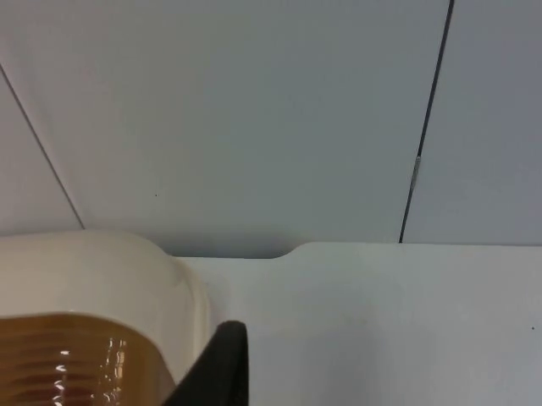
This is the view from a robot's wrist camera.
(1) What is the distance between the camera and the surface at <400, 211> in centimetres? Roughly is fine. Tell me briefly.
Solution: The surface at <400, 211> is at a depth of 59 cm.
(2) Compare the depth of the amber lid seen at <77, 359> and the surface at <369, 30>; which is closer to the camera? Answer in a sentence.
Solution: Of the amber lid seen at <77, 359> and the surface at <369, 30>, the shallower in depth is the amber lid seen at <77, 359>.
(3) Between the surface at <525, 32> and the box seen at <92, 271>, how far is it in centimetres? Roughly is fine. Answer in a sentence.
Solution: The distance from the box seen at <92, 271> to the surface at <525, 32> is 37 cm.
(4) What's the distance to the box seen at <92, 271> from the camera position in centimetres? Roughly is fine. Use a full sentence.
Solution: The distance between the camera and the box seen at <92, 271> comes out to 33 cm.
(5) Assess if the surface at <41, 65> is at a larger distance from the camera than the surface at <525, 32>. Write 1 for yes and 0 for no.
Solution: 1
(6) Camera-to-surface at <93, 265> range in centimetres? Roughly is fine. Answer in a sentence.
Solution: The camera sees the surface at <93, 265> at a depth of 33 cm.
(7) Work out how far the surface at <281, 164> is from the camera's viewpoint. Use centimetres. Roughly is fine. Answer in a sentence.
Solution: In camera coordinates, the surface at <281, 164> has a depth of 55 cm.
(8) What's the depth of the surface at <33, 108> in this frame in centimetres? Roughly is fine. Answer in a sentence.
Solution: The camera is separated from the surface at <33, 108> by 52 cm.
